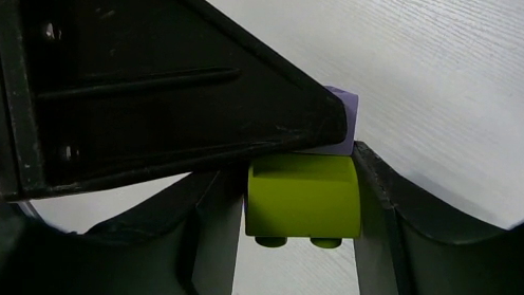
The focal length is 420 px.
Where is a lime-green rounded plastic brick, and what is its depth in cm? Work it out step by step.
Location: (302, 192)
Endpoints: (302, 236), (304, 154)
Span in pixels = √((304 - 302)² + (236 - 154)²) = 82 px
True span ≈ 2.3 cm
Depth = focal length · true span / span in pixels = 420 · 2.3 / 82 = 11.8 cm
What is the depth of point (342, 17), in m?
0.334
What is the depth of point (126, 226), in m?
0.073
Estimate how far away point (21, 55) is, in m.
0.089
